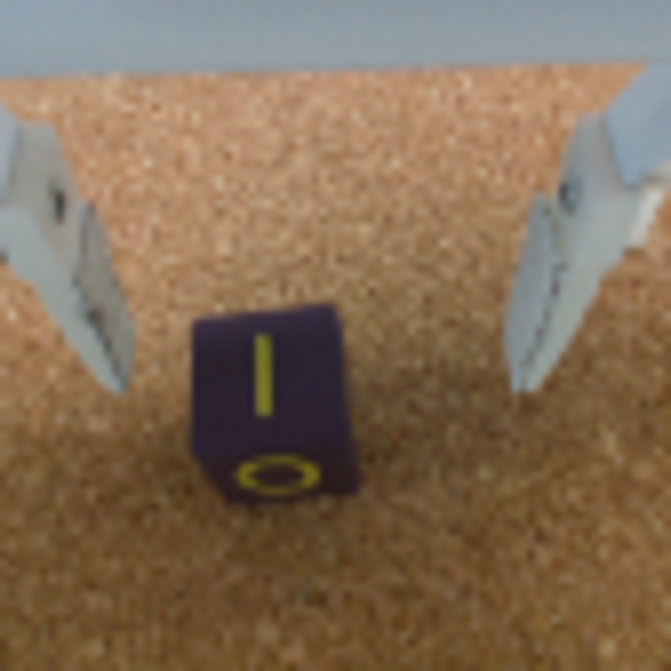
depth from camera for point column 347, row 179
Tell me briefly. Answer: Around 255 millimeters.
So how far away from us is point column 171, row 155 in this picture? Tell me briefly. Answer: Close to 267 millimeters.
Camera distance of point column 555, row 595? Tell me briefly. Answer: About 191 millimeters from the camera.
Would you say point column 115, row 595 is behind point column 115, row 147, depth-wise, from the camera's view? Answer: No.
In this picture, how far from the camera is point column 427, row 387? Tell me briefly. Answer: 219 millimeters.
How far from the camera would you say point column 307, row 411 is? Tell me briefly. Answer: 181 millimeters from the camera.
